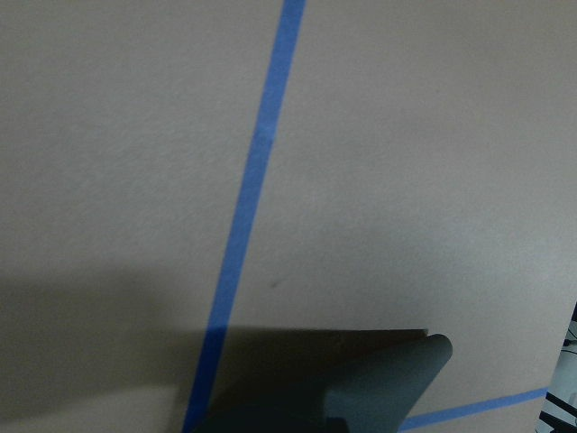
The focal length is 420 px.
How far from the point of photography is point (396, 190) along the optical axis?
0.23 metres

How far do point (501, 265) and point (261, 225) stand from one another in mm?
225

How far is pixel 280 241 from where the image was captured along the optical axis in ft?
0.64

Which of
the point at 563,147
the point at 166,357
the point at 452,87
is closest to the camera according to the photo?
the point at 166,357

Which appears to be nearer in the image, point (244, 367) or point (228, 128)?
point (228, 128)

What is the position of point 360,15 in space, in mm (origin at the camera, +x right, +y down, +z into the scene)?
(33, -92, 192)

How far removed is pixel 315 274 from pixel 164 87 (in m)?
0.12

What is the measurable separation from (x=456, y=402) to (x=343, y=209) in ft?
0.72

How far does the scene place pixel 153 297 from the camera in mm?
165

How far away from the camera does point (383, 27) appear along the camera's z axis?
20.2 centimetres

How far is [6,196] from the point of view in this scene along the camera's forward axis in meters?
0.13

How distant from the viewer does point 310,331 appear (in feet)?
0.72

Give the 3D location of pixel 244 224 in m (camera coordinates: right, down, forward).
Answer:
(-0.019, 0.004, 0.182)

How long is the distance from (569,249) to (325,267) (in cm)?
30.3

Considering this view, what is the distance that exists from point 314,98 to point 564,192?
0.939 feet

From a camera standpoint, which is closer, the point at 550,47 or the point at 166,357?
the point at 166,357

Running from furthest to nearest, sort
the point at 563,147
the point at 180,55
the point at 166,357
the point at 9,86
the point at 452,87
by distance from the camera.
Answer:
the point at 563,147 > the point at 452,87 > the point at 166,357 > the point at 180,55 > the point at 9,86

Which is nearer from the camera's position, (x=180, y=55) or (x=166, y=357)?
(x=180, y=55)

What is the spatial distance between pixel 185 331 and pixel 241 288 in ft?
0.10

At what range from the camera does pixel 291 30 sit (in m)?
0.17

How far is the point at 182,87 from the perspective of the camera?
0.15 m

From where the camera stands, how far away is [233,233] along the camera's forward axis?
0.18 metres

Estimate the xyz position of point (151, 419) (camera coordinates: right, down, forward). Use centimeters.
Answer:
(-5.9, 8.7, 17.7)
